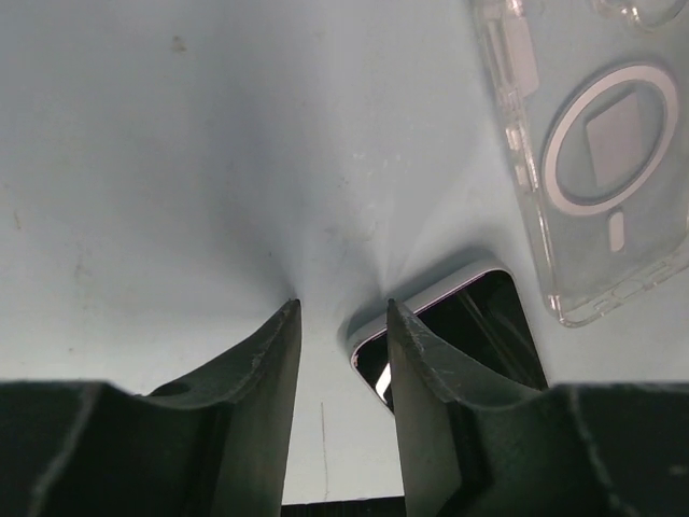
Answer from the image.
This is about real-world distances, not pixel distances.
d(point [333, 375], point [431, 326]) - 4cm
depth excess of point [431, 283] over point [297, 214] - 3cm
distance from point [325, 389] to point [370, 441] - 5cm
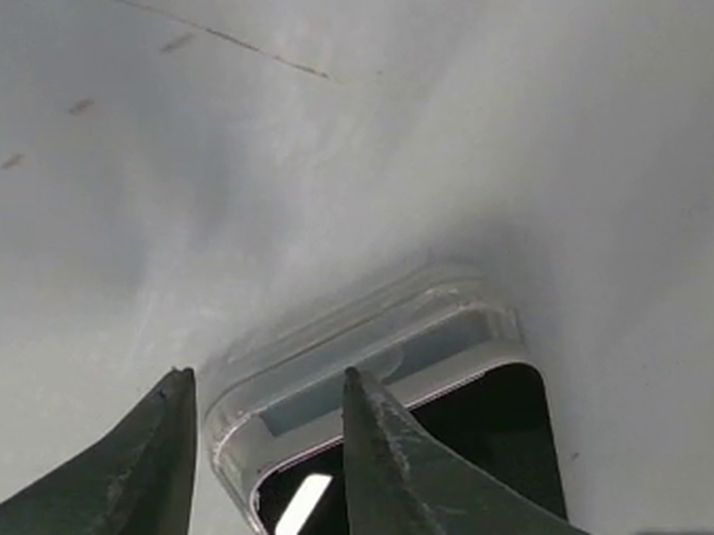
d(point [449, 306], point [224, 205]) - 6cm
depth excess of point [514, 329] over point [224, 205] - 4cm
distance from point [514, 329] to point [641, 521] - 11cm
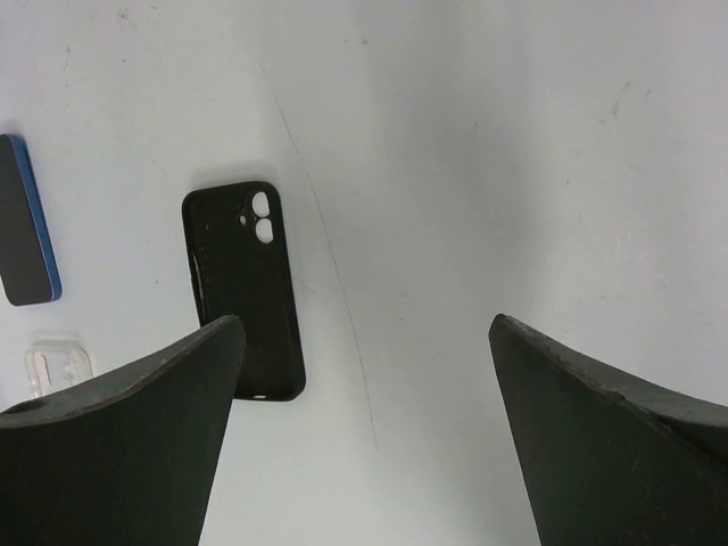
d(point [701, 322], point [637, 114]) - 11cm
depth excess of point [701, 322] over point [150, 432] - 13cm
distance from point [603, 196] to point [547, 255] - 4cm
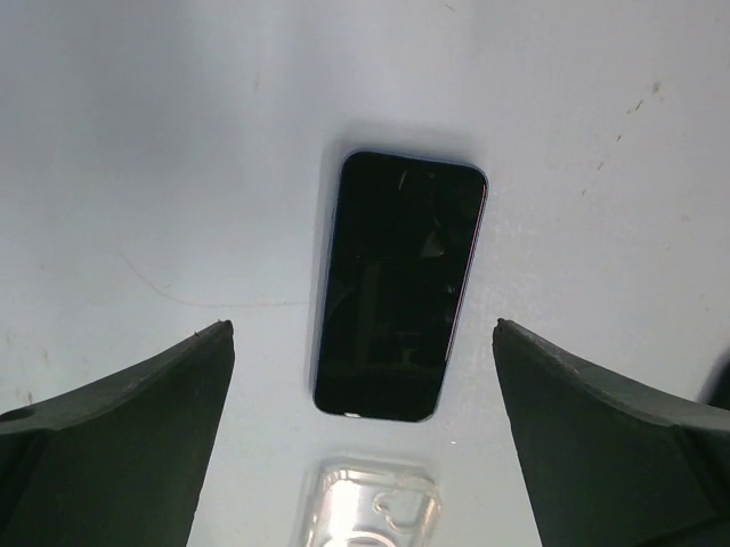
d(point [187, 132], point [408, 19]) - 11cm
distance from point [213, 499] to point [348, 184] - 21cm
